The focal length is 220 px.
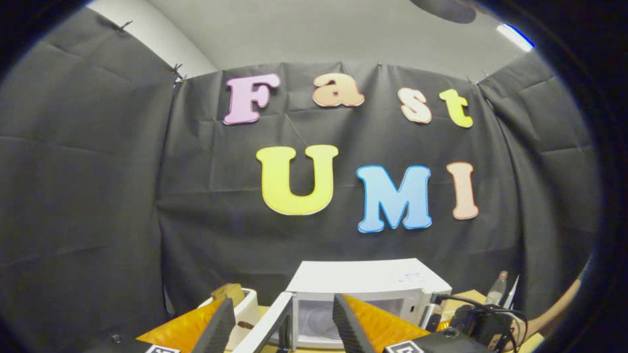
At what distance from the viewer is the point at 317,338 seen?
18.35 inches

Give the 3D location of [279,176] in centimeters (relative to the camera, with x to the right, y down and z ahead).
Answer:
(-14.3, 0.0, 89.4)

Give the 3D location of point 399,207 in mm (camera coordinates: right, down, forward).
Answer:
(384, 143, 890)

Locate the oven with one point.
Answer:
(365,293)

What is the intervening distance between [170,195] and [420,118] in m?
1.33

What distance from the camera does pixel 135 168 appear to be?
686 mm

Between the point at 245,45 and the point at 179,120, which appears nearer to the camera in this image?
the point at 179,120

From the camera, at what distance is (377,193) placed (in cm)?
90.0

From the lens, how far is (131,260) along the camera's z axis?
1.825 ft

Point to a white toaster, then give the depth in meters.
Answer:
(242, 310), 0.474 meters

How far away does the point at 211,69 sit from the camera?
2.43 metres

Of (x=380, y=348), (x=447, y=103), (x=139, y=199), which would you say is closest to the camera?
(x=380, y=348)

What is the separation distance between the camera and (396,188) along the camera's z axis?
92.0cm

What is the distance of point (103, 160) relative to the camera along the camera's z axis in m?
0.52

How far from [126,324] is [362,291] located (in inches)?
35.73

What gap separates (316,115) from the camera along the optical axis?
3.278 feet

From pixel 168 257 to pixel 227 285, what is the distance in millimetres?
495

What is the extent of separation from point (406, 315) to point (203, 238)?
855mm

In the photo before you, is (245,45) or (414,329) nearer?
(414,329)
